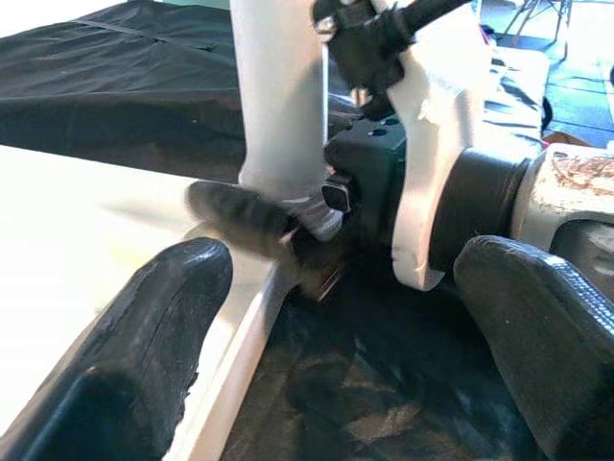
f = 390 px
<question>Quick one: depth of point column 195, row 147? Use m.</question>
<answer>0.253 meters</answer>
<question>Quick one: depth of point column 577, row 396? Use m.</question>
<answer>0.061 meters</answer>
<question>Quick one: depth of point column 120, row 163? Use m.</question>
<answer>0.239 meters</answer>
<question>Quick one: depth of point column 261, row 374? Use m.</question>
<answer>0.151 meters</answer>
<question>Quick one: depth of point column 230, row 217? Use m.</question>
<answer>0.143 meters</answer>
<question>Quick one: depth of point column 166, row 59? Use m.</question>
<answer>0.387 meters</answer>
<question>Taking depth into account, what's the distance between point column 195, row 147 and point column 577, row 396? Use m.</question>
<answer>0.238 meters</answer>
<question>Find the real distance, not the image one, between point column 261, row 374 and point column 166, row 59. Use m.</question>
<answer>0.349 meters</answer>
